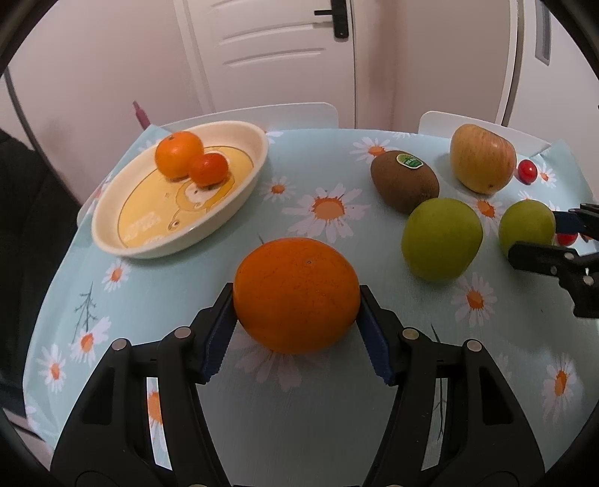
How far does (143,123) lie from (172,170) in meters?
0.298

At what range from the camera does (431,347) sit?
0.205 ft

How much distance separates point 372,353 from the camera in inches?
3.18

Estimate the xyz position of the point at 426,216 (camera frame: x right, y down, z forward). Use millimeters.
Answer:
(69, -7, 110)

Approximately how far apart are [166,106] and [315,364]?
1.104 meters

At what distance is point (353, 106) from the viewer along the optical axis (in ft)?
3.307

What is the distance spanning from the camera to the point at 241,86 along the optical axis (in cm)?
98.4

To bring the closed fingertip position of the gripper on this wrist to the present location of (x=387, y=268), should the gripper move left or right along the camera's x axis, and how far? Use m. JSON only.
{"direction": "right", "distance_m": 0.059}

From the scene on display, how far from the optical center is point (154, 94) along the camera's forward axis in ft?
2.312

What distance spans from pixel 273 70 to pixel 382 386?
117.9 cm

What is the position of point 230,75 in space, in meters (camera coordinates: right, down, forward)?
(-0.336, -0.772, 0.934)

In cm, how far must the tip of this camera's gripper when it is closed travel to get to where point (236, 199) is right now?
7.5

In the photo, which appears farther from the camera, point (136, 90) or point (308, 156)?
point (136, 90)

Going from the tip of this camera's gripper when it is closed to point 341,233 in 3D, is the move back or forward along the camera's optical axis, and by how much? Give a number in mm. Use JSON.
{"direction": "forward", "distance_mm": 34}

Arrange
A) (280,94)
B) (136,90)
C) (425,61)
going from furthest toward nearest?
(280,94)
(136,90)
(425,61)

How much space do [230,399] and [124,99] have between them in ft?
3.085

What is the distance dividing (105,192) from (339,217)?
25.4cm

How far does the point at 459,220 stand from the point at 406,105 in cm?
91.6

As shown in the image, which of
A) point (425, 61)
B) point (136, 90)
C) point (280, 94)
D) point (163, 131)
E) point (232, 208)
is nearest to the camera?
point (232, 208)

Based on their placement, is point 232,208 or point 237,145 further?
point 237,145

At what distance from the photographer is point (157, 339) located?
0.401ft

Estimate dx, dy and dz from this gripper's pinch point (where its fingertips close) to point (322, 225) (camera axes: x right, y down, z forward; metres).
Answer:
(0.019, -0.037, 0.041)

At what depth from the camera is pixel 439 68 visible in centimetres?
41.4

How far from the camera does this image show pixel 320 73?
2.950ft

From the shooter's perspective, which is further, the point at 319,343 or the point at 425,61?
the point at 425,61

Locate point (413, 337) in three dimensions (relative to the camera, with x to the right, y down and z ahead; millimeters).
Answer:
(42, 39, 69)

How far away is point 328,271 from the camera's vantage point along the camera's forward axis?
93mm
